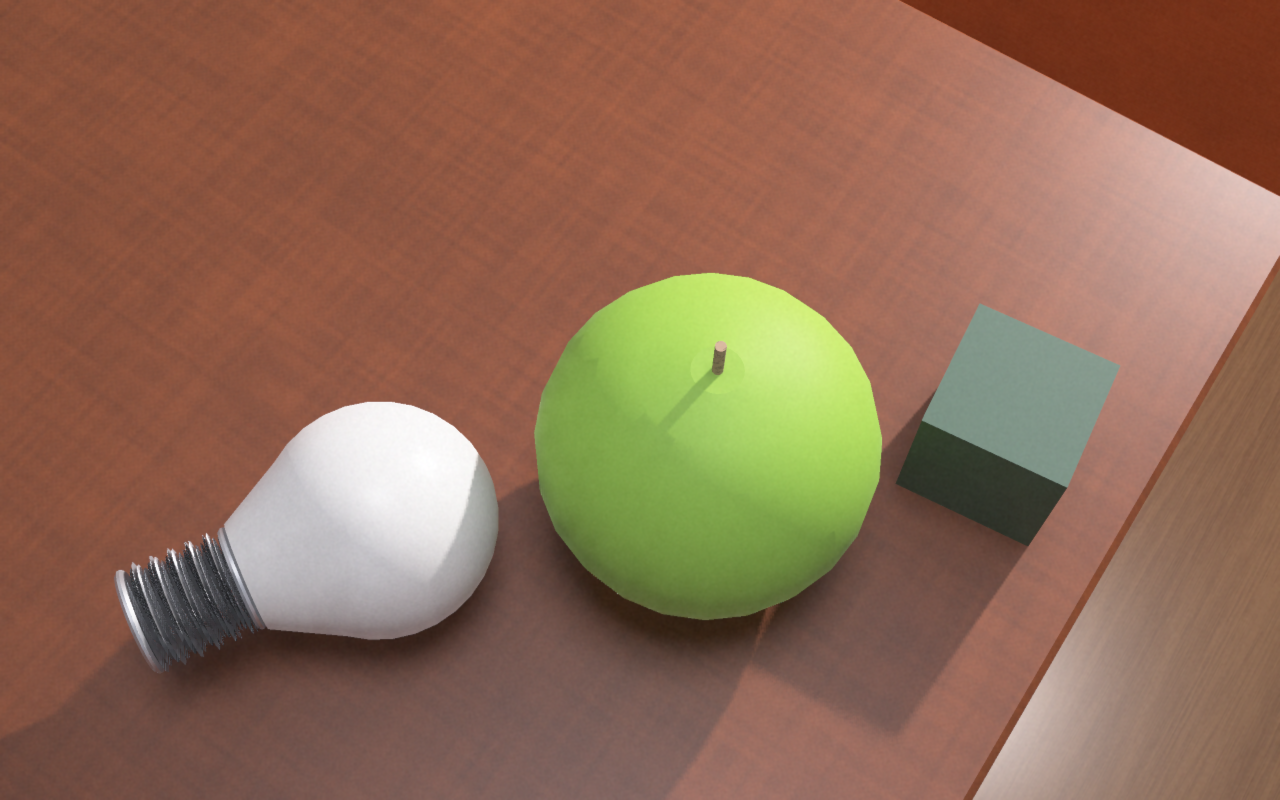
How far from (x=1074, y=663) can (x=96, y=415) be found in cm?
96.7

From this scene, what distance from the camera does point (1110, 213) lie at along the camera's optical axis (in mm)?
430

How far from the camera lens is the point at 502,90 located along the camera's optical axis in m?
0.45

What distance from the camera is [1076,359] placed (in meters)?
0.37

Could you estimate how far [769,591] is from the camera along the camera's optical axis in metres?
0.33

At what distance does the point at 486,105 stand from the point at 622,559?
0.564 feet

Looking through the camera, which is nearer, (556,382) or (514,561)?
(556,382)

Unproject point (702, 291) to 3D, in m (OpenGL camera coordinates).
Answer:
(0.014, 0.024, -0.335)

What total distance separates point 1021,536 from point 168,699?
0.694ft

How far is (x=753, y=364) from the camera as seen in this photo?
321 mm

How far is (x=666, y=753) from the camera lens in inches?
14.04

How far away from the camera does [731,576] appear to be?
324 millimetres

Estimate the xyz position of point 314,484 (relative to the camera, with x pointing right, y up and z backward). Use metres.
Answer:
(-0.071, -0.018, -0.329)

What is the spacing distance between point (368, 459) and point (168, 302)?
0.369ft

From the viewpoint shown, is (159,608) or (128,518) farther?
(128,518)

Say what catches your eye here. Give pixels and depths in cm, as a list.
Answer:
- bulb (330, 540): 32.6 cm

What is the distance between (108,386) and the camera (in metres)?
0.40
